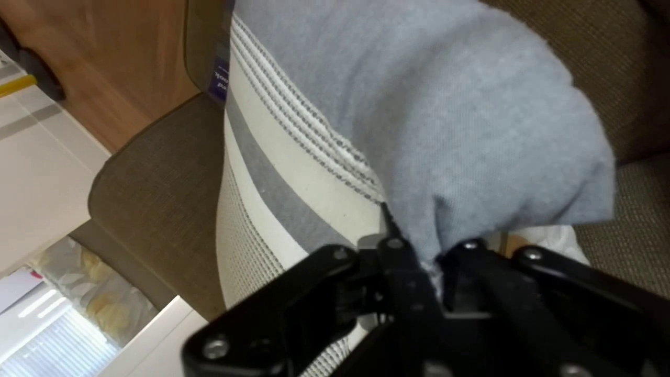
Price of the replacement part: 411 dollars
The spot at (x=388, y=99) is how far from the camera? Round it.
I'd estimate 7 inches.
From where the camera is, is the spot at (x=263, y=314) the more distant one compared to the grey cloth at (x=487, y=131)?
No.
Which of the two, the spot at (x=114, y=123) or the spot at (x=614, y=294), is further from the camera?
The spot at (x=114, y=123), I'd say.
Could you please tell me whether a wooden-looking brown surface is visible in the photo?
Yes, it is.
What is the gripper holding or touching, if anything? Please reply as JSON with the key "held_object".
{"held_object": "grey and cream striped fabric item"}
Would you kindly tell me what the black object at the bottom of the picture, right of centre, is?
It is the robot's or hand-held device's black gripper.
Camera-to-spot at (x=212, y=74) range? Round it.
I'd estimate 26 inches.
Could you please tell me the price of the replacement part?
411 dollars
